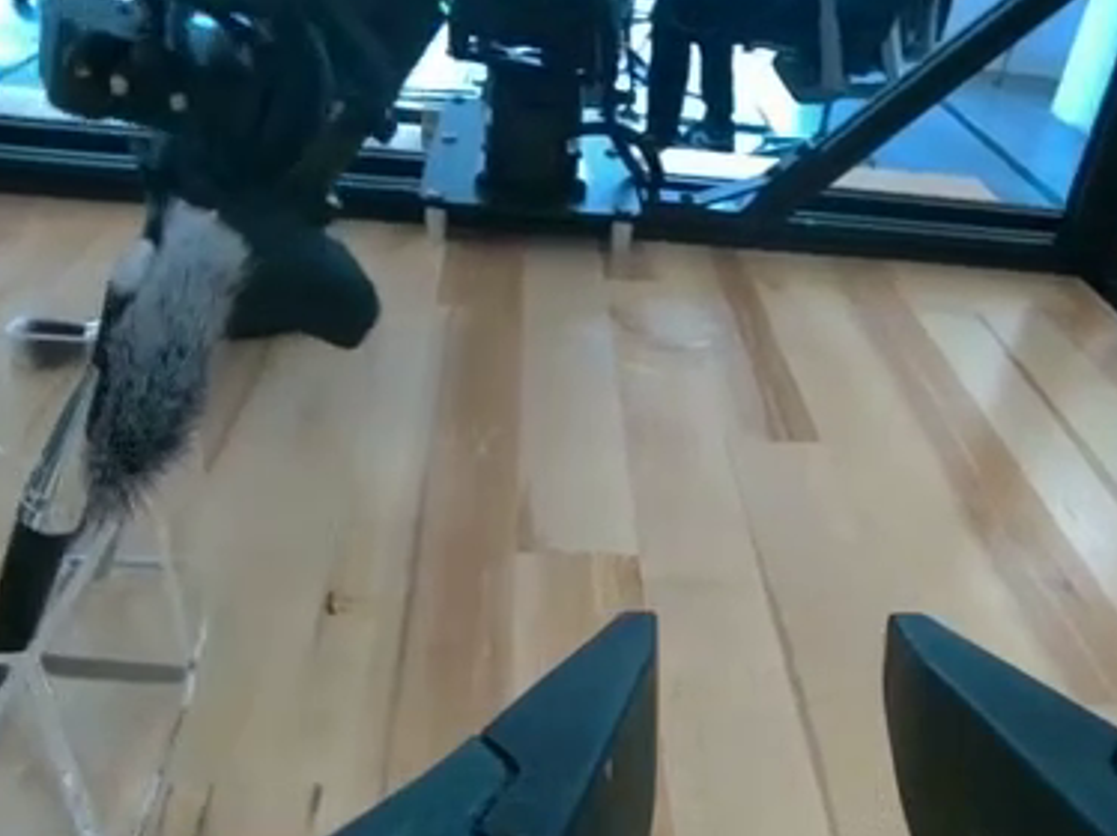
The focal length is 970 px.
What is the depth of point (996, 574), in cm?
36.5
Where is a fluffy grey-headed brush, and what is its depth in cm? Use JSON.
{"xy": [177, 285], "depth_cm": 19.8}
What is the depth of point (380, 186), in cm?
55.1
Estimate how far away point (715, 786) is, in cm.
27.1
